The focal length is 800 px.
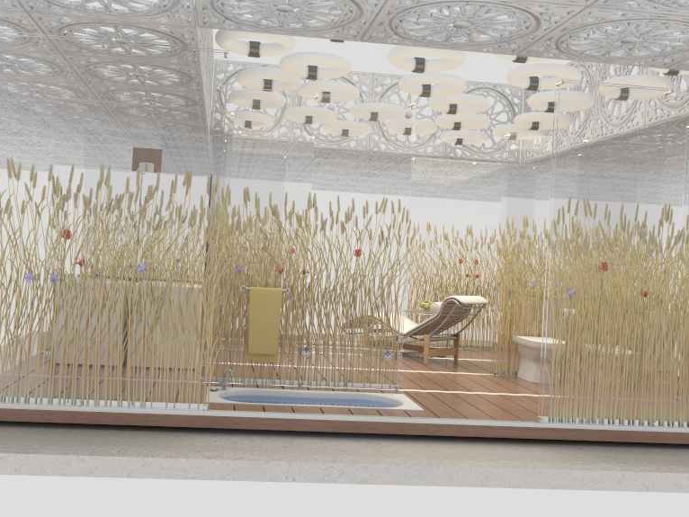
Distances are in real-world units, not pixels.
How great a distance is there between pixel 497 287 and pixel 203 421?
4099 millimetres

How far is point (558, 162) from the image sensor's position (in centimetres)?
610

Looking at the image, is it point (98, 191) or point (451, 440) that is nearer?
point (98, 191)

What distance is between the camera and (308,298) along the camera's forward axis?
7070 mm

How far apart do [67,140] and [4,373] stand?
1.69 m

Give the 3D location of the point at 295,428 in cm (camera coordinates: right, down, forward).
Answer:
(-36, 124, 583)

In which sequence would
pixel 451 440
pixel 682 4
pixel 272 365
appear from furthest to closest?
pixel 272 365 > pixel 451 440 > pixel 682 4

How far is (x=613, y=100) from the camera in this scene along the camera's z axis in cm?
616

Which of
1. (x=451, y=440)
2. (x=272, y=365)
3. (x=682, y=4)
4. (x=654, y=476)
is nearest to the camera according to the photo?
(x=682, y=4)

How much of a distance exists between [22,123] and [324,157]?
2620 millimetres

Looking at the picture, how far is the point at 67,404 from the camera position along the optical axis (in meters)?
5.56

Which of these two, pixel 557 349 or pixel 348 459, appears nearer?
pixel 348 459

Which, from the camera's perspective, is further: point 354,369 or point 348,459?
point 354,369

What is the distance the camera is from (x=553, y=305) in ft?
20.0

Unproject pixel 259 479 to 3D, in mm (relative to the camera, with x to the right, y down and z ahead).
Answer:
(-543, 1411, 5096)

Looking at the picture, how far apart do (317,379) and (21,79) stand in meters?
3.48

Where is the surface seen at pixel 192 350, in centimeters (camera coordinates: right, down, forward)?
(-109, 66, 569)

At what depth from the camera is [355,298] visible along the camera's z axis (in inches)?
281

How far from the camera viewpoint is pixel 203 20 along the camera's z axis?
18.4ft

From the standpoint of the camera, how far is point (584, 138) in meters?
6.13

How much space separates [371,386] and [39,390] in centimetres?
289

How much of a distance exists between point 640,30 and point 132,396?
4.31m

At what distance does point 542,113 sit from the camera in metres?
9.94
